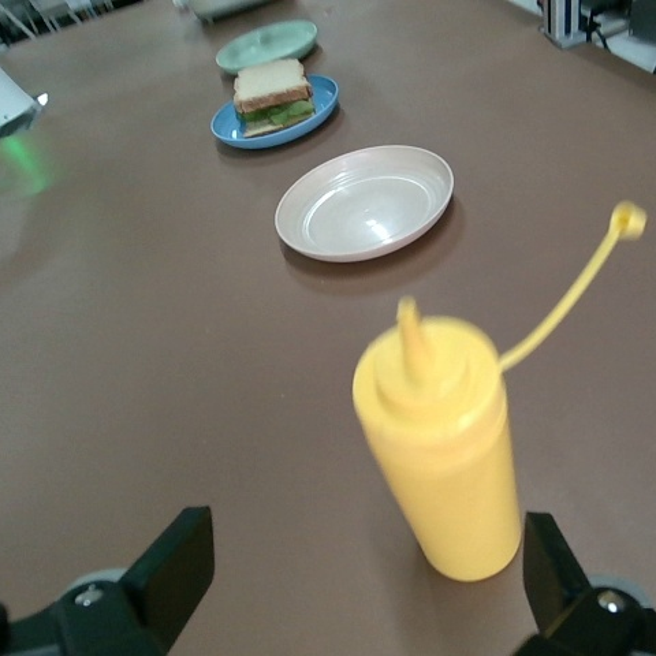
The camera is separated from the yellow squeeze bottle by 7.7 in.
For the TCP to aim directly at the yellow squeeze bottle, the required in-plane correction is 0.9 in to the right and 0.5 in up.
